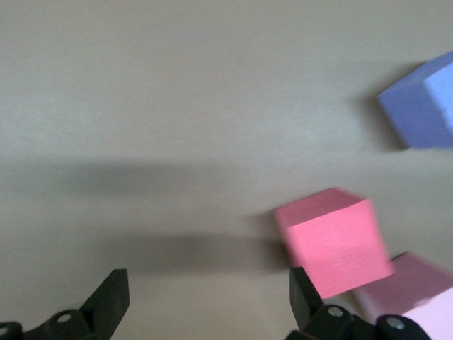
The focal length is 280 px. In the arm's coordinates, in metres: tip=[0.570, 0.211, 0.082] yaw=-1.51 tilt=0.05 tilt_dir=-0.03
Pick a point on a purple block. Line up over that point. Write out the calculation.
Purple block: at (417, 104)
Spot straight below the gripper: (215, 230)
Error right in the picture ≈ 0.158 m
Error up in the picture ≈ 0.107 m
Picture right, in the arm's axes = (cos(yaw), sin(yaw)) = (cos(-1.51), sin(-1.51)) = (0.061, -0.998)
Picture up, in the arm's axes = (-sin(yaw), cos(yaw)) = (0.998, 0.061)
Move = error right · picture right + error up · picture up = 0.158 · (0.061, -0.998) + 0.107 · (0.998, 0.061) = (0.116, -0.151) m
Goal = tip + move = (0.570, 0.211) + (0.116, -0.151) = (0.686, 0.060) m
Length of the move = √(0.116² + (-0.151)²) = 0.190 m
Already lined up (within 0.02 m)? 0.190 ≥ 0.02, so no
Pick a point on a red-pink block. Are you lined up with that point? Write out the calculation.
Red-pink block: at (329, 228)
Spot straight below the gripper: (215, 230)
Error right in the picture ≈ 0.086 m
Error up in the picture ≈ 0.014 m
Picture right, in the arm's axes = (cos(yaw), sin(yaw)) = (cos(-1.51), sin(-1.51)) = (0.061, -0.998)
Picture up, in the arm's axes = (-sin(yaw), cos(yaw)) = (0.998, 0.061)
Move = error right · picture right + error up · picture up = 0.086 · (0.061, -0.998) + 0.014 · (0.998, 0.061) = (0.019, -0.085) m
Goal = tip + move = (0.570, 0.211) + (0.019, -0.085) = (0.589, 0.126) m
Length of the move = √(0.019² + (-0.085)²) = 0.087 m
Lined up (within 0.02 m)? 0.087 ≥ 0.02, so no
